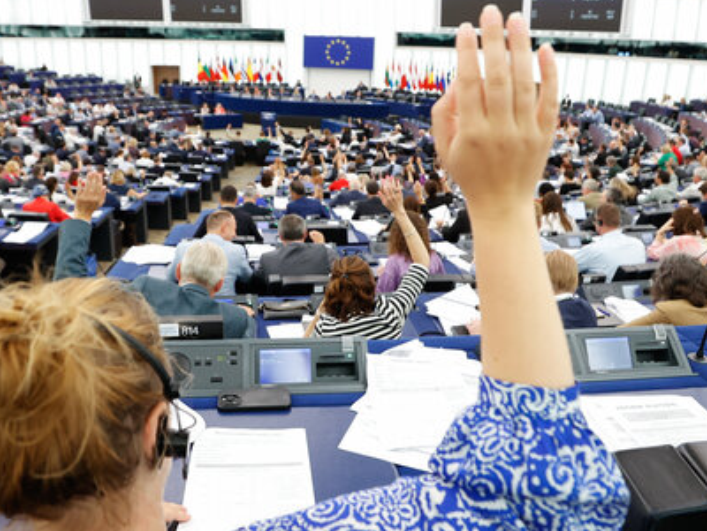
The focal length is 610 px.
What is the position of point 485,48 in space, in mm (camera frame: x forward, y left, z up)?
(640, -135, 227)

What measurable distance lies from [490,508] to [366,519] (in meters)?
0.12

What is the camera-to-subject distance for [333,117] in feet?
66.9

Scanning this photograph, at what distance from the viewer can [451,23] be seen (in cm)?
2230

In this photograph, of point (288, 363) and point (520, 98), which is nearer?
point (520, 98)

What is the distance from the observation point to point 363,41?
23672 millimetres

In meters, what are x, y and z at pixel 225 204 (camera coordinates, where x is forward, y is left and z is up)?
(6.76, 1.45, 0.69)

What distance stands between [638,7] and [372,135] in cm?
1035

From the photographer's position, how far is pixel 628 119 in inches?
679

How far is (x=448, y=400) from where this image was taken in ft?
5.66

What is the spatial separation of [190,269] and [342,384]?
3.83ft

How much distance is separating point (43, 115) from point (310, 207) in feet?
42.1

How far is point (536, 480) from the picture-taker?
1.94ft

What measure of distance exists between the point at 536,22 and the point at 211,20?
40.9 feet

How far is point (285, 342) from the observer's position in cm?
186

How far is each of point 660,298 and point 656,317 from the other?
22 centimetres

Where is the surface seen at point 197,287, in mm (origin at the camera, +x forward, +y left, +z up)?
(2652, 694, -93)

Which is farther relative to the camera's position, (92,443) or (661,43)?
(661,43)

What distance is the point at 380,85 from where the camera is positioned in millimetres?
24250

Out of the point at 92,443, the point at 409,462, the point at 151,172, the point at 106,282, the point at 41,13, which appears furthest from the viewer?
the point at 41,13

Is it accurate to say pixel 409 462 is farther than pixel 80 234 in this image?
No

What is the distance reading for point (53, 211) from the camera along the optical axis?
20.7ft

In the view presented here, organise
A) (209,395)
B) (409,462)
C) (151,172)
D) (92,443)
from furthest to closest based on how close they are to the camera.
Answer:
(151,172) > (209,395) > (409,462) > (92,443)
